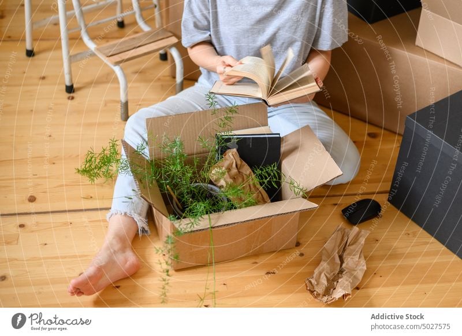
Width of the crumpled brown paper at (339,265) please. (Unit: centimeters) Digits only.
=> 11.4
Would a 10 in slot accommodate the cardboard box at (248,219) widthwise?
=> no
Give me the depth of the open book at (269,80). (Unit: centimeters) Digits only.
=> 214.8
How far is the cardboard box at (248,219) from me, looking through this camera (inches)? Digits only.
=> 80.5
